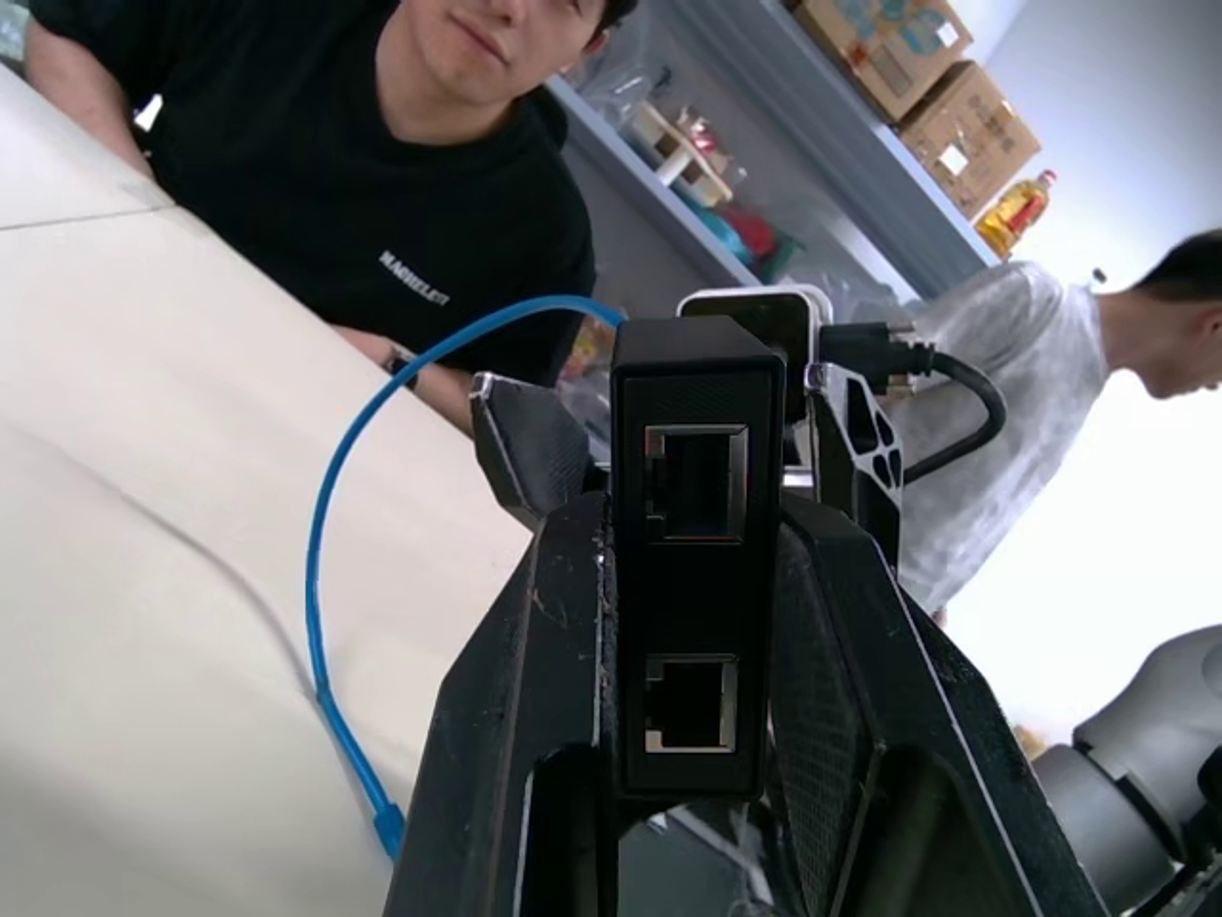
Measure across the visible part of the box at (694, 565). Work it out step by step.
Actual size ≈ 6.5 cm
Opposite edges: (691, 797), (699, 318)
Apparent size = sqrt((699 - 691)^2 + (797 - 318)^2) = 479 px
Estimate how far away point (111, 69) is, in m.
0.677
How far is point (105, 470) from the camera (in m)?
0.263
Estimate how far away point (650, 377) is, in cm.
8.8
